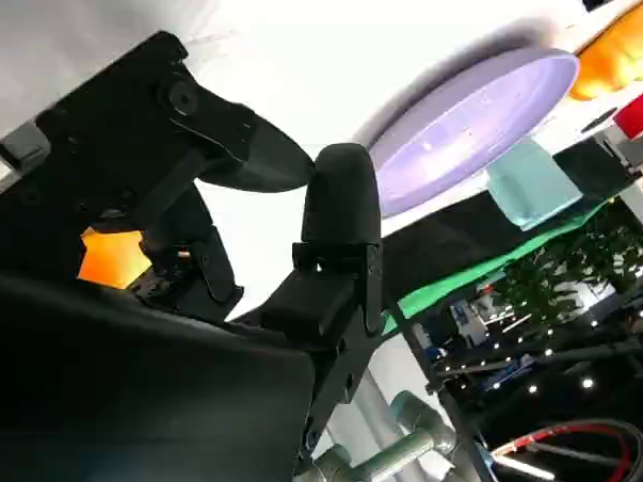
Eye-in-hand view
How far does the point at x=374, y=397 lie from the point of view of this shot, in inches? Looks like 68.6 inches.
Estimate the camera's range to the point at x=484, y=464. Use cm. I'd estimate 81.5 centimeters.
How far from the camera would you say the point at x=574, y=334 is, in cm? 433.9 centimeters or so.
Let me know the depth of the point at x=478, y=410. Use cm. Roughly 481.6 centimeters from the viewpoint.
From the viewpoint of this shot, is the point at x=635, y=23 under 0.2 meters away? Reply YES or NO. NO
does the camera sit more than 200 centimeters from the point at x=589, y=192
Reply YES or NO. NO
